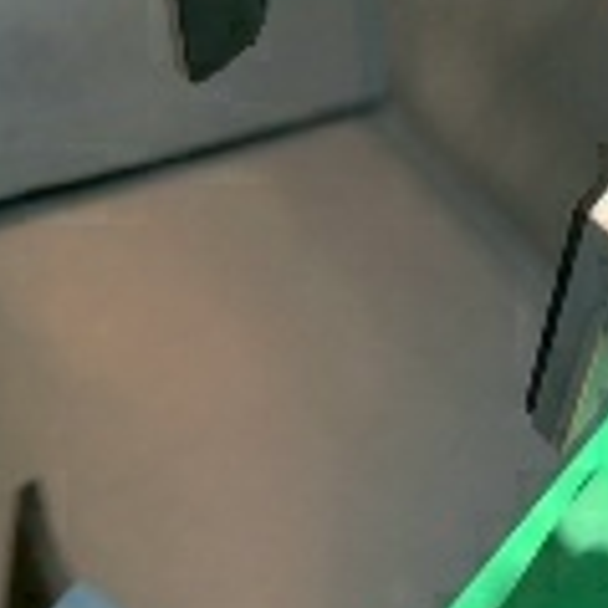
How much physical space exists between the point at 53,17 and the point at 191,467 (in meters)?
0.20

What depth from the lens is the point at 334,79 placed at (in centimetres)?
58.5

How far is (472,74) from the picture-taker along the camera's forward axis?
587mm

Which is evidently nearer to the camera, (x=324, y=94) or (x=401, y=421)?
(x=401, y=421)

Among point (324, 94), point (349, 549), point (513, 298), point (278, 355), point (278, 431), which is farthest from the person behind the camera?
point (324, 94)

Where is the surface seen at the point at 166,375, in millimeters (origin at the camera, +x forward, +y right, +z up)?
(382, -65, -26)

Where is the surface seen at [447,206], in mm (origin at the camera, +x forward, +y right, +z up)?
(569, 102, 52)

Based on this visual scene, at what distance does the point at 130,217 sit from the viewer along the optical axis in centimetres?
44.1

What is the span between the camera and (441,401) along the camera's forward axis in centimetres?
44.2

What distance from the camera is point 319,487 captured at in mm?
374

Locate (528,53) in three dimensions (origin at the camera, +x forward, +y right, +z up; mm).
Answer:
(562, 159, 133)

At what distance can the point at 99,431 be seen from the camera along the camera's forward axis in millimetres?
349

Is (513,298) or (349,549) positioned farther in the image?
(513,298)

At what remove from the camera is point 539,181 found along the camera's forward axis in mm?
565

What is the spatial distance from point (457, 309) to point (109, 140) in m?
0.22

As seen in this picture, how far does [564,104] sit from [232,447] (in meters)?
0.32

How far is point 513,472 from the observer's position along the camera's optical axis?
427 millimetres

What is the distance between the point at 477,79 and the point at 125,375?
0.33 m

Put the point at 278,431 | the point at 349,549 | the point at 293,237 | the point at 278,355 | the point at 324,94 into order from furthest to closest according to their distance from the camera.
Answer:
the point at 324,94 > the point at 293,237 > the point at 278,355 > the point at 278,431 > the point at 349,549

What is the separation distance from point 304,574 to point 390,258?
0.20 metres

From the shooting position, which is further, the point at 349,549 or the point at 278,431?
the point at 278,431

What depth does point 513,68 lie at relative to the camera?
0.57 m

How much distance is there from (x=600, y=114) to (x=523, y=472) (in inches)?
8.40
